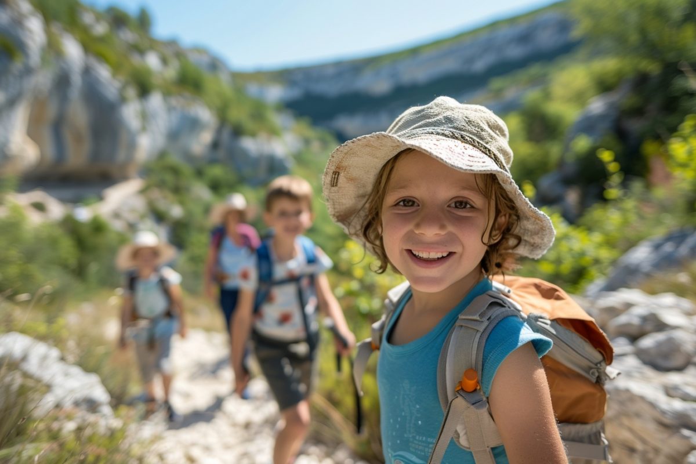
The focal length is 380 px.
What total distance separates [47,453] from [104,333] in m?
3.54

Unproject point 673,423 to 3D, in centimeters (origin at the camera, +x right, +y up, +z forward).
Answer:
(101, -60, 118)

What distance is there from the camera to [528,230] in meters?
0.96

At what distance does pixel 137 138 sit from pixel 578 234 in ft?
104

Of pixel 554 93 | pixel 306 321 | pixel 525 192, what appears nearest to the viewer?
pixel 306 321

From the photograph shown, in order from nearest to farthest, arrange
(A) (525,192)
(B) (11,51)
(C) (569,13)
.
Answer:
(A) (525,192) → (C) (569,13) → (B) (11,51)

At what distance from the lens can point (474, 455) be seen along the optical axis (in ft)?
2.37

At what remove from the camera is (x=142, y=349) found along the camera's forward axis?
2.90 metres

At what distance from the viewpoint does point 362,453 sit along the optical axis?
2.24 metres

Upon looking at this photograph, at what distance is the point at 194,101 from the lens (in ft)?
125

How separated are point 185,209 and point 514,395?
34.6 meters

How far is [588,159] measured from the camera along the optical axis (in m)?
10.8

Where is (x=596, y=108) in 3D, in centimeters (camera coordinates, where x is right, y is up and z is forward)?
(836, 416, 1275)

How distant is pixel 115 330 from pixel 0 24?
21567 millimetres

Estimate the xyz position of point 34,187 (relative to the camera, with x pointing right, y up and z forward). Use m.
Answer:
(-20.23, 2.86, 24.47)

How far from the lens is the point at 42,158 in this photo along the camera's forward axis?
22.9 m

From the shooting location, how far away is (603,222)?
492 cm

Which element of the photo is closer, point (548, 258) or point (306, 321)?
point (306, 321)

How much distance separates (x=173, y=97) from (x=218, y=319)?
35.2 m

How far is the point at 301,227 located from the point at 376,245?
1.05m

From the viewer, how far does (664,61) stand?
36.9 ft

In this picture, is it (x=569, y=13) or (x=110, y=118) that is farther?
(x=110, y=118)

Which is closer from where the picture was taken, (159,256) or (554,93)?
(159,256)
